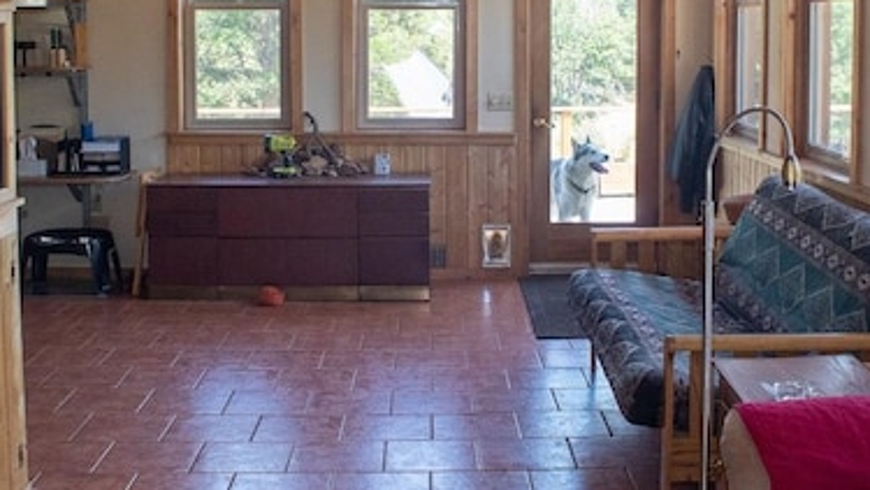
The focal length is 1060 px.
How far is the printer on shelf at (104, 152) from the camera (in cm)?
615.2
